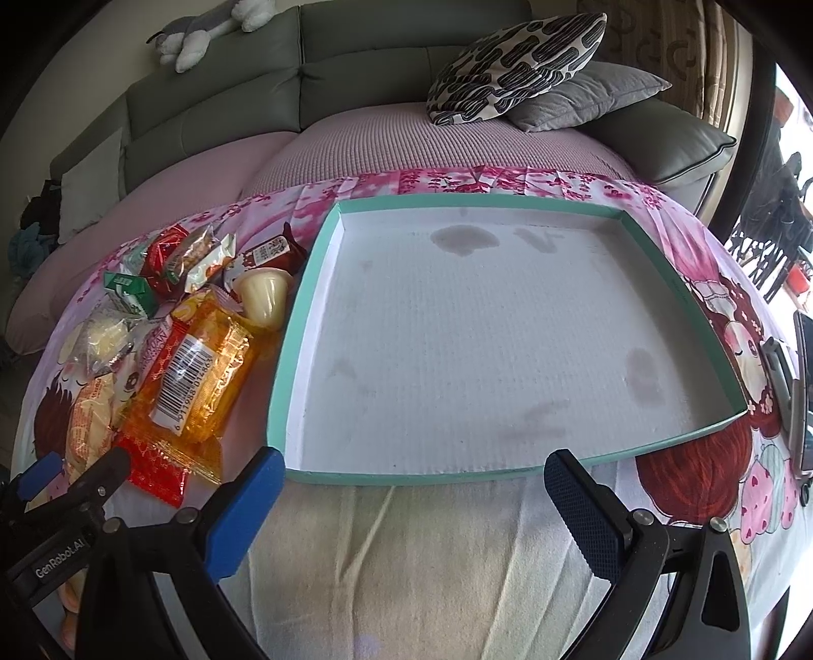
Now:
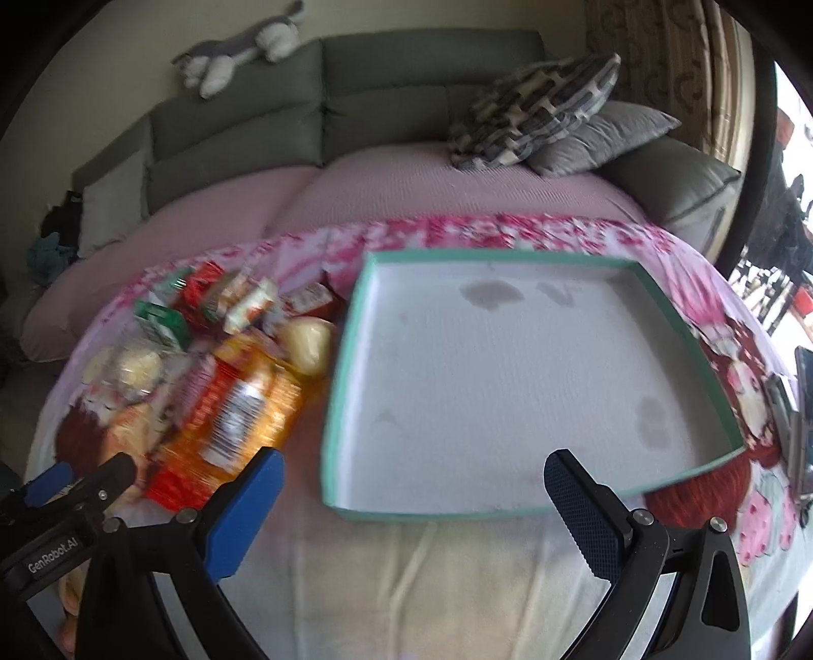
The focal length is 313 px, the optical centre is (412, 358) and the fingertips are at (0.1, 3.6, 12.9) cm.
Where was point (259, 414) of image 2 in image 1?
[206, 369]
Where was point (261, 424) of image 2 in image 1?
[209, 380]
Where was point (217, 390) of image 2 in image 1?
[170, 349]
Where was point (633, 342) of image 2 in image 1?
[621, 291]
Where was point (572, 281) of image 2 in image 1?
[554, 227]
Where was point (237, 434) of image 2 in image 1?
[184, 392]
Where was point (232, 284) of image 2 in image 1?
[194, 244]
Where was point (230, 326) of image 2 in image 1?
[190, 285]
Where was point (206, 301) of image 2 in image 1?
[168, 264]
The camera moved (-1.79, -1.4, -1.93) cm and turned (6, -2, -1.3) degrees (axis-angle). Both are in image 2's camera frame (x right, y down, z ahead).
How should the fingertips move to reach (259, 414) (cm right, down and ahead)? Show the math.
Same point in image 1: (206, 369)
Lens distortion: too large to triangulate
Estimated depth: about 16.7 cm
Right of the camera: about -9.0 cm
Down from the camera: about 3.3 cm
Offset = (right, down, depth) - fingertips = (-9.0, 3.3, 16.7) - (0.1, 3.6, 12.9) = (-9.1, -0.3, 3.8) cm
If I closed now, would that point be between the fingertips? no
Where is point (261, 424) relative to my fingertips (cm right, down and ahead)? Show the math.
Same point in image 1: (209, 380)
Lens distortion: too large to triangulate
Estimated depth: about 16.6 cm
Right of the camera: about -8.8 cm
Down from the camera: about 3.9 cm
Offset = (right, down, depth) - fingertips = (-8.8, 3.9, 16.6) - (0.1, 3.6, 12.9) = (-8.9, 0.3, 3.7) cm
If I closed now, would that point be between the fingertips? no
